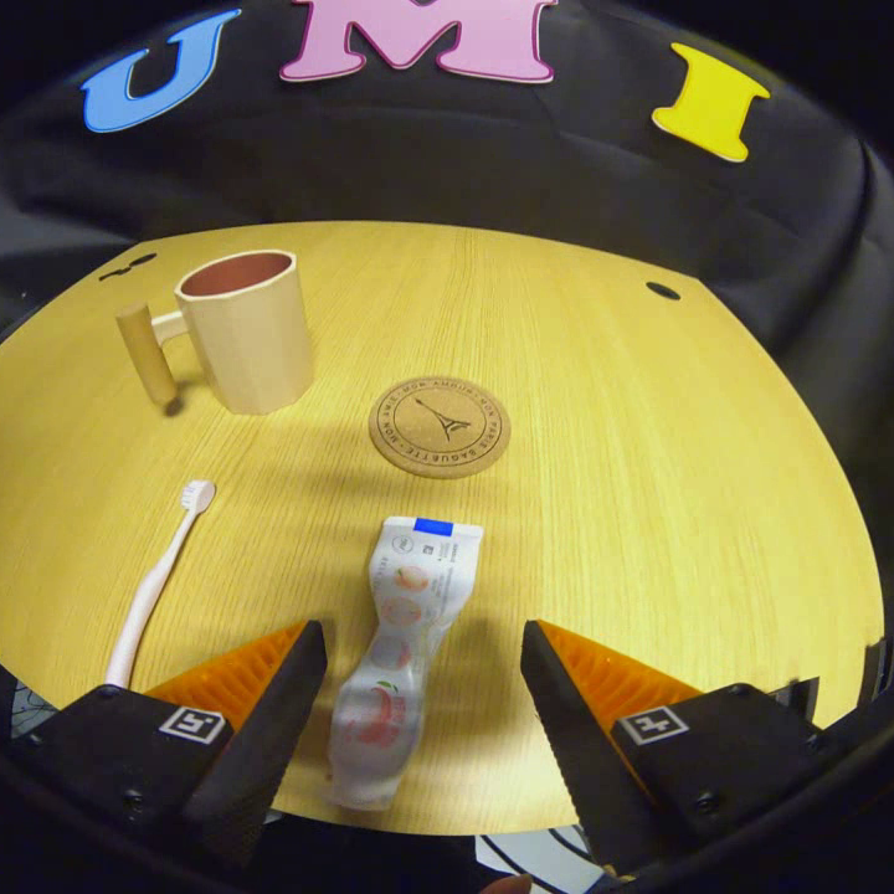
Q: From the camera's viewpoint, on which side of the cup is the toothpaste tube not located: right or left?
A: left
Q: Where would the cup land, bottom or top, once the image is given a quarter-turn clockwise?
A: top
